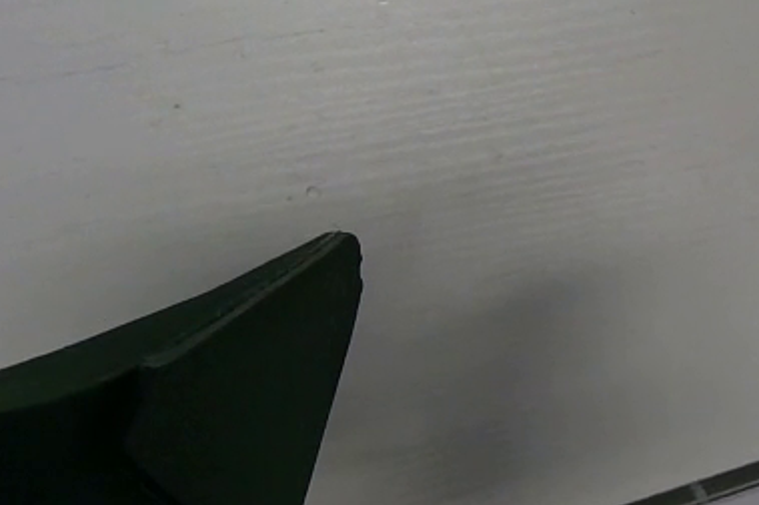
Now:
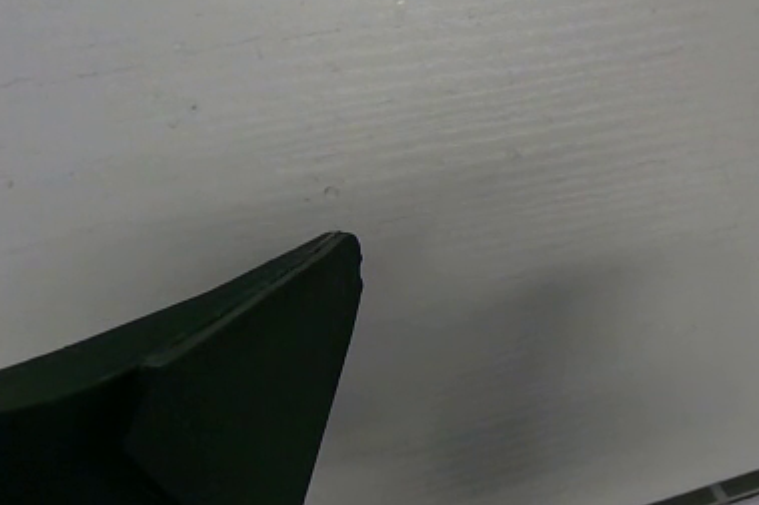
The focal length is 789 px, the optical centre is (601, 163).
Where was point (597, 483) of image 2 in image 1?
[578, 482]
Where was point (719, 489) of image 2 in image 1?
[699, 488]
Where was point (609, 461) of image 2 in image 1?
[590, 460]
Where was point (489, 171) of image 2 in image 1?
[471, 170]
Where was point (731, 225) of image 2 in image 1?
[710, 225]
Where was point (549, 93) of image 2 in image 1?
[531, 93]
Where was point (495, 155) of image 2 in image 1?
[477, 155]
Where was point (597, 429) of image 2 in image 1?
[578, 428]
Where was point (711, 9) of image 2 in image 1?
[690, 12]
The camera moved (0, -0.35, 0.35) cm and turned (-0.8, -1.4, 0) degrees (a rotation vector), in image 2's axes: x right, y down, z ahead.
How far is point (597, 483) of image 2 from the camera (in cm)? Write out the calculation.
In image 1: (578, 482)
Lens distortion: small
Corrected for the turn = (578, 482) rotated by (0.8, 1.4, 0) degrees = (597, 469)
Shift in y = 469 − 483 = -14 px
Pixels from centre = 469 − 163 = 306 px
Depth = (focal length × move down − pixels from centre × move ahead) ÷ shift = (789 × (-0.35) − 306 × 0.35) ÷ (-14) = (-276.15 − 107.1) ÷ (-14) = -383.25 ÷ (-14) = 27.4 cm
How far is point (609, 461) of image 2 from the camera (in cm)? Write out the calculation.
In image 1: (590, 460)
Lens distortion: small
Corrected for the turn = (590, 460) rotated by (0.8, 1.4, 0) degrees = (609, 447)
Shift in y = 447 − 461 = -14 px
Pixels from centre = 447 − 163 = 284 px
Depth = (focal length × move down − pixels from centre × move ahead) ÷ shift = (789 × (-0.35) − 284 × 0.35) ÷ (-14) = (-276.15 − 99.4) ÷ (-14) = -375.55 ÷ (-14) = 26.8 cm
